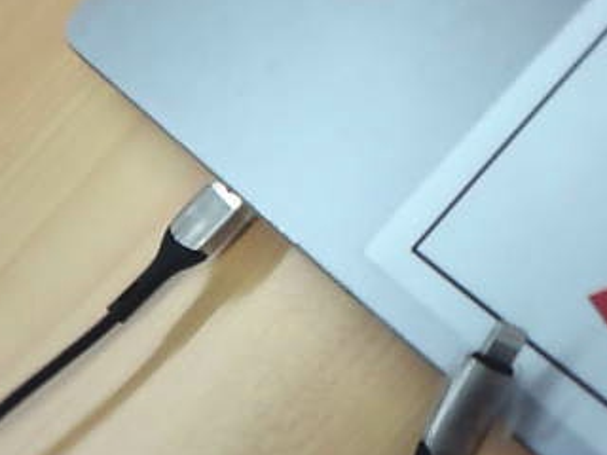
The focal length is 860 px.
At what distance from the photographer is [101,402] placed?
219 millimetres

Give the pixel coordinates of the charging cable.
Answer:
(454, 440)

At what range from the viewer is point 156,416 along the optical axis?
0.687ft

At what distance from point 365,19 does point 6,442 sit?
5.58 inches

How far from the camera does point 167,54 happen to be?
0.229 m

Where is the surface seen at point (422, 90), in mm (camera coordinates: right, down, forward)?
(26, -30, 187)

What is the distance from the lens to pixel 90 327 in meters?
0.231

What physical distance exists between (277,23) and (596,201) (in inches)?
3.76

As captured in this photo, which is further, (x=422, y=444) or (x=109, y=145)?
(x=109, y=145)

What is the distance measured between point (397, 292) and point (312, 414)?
39mm

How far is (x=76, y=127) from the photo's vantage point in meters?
0.266

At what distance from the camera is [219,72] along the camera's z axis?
21.8 centimetres

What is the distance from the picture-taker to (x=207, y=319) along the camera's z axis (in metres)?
0.215

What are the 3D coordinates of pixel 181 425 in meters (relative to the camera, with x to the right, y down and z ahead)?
(-0.029, 0.047, 0.205)

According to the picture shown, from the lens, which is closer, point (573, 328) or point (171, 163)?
point (573, 328)

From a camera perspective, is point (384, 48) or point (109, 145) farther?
point (109, 145)

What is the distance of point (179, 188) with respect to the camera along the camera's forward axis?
237mm
